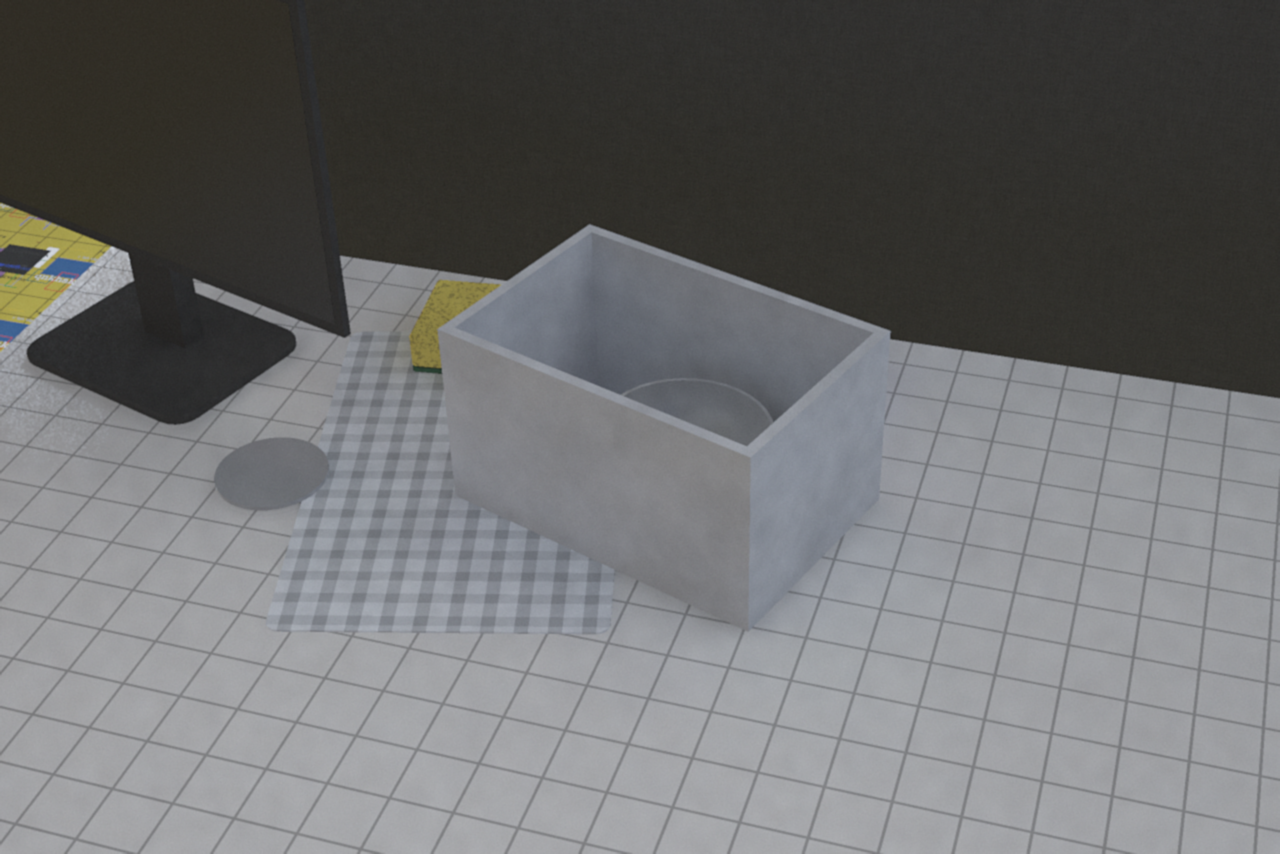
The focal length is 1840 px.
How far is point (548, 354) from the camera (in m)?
1.60
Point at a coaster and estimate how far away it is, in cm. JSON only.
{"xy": [271, 473], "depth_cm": 160.2}
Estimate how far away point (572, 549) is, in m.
1.51
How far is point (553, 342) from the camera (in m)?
1.60
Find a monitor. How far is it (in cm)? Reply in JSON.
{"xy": [173, 186], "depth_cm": 161.6}
